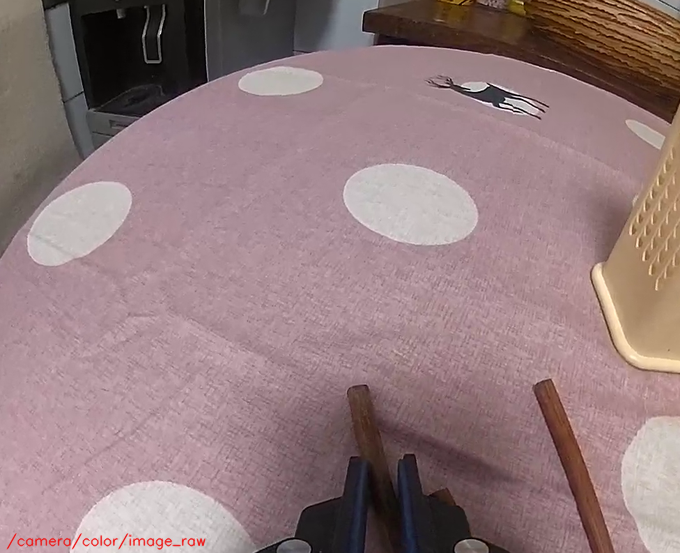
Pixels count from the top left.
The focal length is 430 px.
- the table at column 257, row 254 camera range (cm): 19
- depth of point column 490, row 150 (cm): 26
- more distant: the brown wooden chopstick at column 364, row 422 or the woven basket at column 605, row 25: woven basket
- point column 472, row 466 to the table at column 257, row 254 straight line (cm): 12
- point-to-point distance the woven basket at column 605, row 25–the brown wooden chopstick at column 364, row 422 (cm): 64
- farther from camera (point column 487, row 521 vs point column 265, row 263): point column 265, row 263
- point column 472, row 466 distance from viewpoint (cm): 12
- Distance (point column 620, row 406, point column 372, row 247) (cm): 13
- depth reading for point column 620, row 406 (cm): 14
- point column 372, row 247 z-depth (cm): 19
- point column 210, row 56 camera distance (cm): 58
